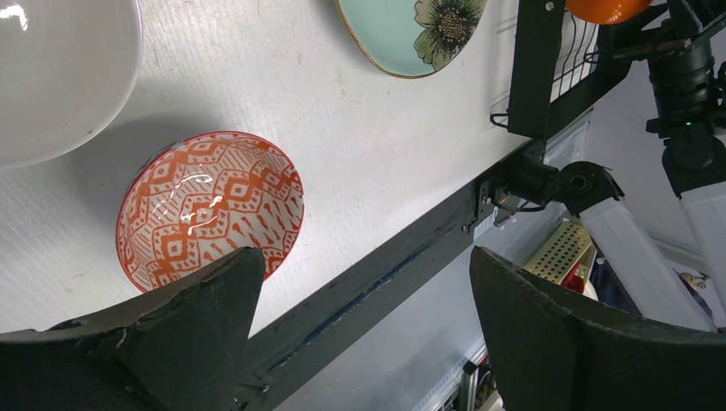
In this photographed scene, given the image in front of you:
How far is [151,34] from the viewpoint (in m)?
0.208

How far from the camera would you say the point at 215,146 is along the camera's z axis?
0.773ft

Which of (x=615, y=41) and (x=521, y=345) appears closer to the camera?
(x=521, y=345)

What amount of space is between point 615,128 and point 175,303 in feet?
2.855

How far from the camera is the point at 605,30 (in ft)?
1.493

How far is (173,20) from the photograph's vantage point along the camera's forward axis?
8.37 inches

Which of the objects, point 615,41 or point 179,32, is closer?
point 179,32

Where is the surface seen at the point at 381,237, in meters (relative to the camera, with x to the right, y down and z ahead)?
(0.016, 0.034, 0.434)

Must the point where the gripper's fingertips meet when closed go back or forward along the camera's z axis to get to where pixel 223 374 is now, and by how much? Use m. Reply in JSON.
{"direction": "back", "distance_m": 0.039}

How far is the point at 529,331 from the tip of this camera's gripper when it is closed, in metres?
0.072

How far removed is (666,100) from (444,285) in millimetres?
379

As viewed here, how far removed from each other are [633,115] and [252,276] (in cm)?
82.1

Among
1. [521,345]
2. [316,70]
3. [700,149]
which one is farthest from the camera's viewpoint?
[700,149]

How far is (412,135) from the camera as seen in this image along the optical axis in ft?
1.314

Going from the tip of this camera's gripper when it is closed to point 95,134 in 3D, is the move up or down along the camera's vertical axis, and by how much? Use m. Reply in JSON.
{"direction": "up", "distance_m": 0.050}

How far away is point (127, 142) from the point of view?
0.727 feet

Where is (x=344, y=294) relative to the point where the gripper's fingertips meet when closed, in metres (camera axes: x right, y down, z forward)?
(-0.025, 0.080, 0.279)

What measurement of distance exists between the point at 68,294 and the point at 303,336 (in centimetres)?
22.9

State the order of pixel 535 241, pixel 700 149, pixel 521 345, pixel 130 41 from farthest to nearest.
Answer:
pixel 535 241
pixel 700 149
pixel 130 41
pixel 521 345

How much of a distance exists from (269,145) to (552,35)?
0.329 m

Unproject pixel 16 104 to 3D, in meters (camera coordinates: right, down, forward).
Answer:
(-0.155, -0.046, 0.163)

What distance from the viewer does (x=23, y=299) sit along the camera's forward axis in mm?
216

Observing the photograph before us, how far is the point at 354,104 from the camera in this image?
330 millimetres

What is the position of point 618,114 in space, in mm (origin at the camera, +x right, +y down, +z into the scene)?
(494, -186, 725)

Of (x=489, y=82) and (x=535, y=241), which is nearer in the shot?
(x=489, y=82)

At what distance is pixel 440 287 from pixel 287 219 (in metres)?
0.386

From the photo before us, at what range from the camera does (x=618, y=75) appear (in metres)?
0.613
